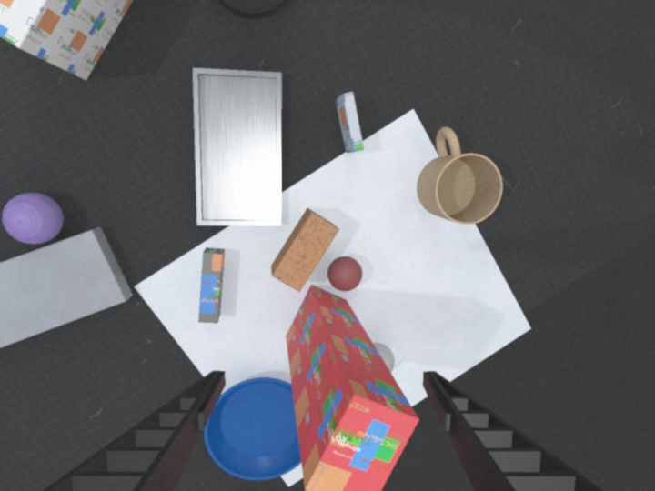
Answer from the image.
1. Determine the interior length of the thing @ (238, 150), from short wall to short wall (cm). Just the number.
14.9
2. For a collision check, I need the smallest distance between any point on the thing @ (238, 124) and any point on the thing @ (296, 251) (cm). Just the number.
1.6
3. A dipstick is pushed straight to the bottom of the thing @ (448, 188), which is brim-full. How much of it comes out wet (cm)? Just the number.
5.5
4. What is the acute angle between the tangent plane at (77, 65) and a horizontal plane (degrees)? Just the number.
90
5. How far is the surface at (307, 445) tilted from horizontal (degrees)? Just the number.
90
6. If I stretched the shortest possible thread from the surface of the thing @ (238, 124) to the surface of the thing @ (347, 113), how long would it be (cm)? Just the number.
5.9
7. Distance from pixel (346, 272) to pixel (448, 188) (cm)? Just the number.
15.7
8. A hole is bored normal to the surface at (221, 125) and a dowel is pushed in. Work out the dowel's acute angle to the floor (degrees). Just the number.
90
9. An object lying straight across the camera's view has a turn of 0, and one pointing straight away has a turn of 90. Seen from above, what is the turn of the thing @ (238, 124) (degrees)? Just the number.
89
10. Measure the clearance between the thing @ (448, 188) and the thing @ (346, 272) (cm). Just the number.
10.0
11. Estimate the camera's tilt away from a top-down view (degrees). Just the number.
13
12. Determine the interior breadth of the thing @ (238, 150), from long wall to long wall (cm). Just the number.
7.9
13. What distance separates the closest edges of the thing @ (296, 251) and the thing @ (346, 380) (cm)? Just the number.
1.7
